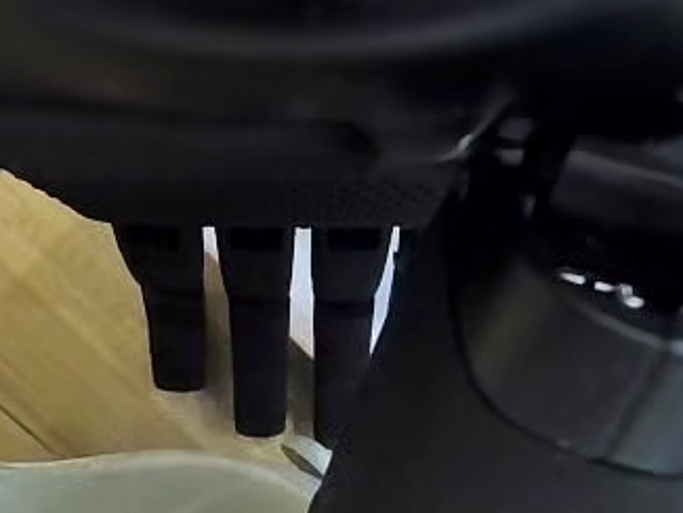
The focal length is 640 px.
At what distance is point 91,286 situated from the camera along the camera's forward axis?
0.537ft

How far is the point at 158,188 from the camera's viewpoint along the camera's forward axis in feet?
0.222

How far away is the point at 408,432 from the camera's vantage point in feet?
0.217

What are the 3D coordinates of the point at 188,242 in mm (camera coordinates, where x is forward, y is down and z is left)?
(143, -3, 35)

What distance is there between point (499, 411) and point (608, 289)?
0.015 metres

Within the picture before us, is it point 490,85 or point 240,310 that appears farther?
point 240,310

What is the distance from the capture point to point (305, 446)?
0.581ft

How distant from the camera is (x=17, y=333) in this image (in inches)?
6.30

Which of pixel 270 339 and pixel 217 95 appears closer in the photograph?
pixel 217 95

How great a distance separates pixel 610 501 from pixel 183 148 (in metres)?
0.053

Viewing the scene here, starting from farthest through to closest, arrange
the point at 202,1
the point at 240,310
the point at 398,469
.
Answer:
the point at 240,310
the point at 398,469
the point at 202,1

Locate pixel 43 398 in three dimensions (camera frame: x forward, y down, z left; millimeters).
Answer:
(161, 37, 79)

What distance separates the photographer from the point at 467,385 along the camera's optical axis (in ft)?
0.201

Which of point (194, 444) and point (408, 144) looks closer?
point (408, 144)

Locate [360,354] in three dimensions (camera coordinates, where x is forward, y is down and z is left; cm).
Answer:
(16.7, 2.6, -0.5)

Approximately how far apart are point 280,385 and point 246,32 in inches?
5.22

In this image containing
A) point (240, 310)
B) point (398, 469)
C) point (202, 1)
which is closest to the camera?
point (202, 1)

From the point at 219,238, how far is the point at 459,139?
9.8cm

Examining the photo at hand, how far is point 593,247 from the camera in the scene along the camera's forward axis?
5.6 cm

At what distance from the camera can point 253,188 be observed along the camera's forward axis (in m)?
0.067

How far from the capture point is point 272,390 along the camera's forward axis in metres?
0.169

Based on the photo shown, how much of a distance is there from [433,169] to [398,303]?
0.016m

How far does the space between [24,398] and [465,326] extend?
14.1 centimetres
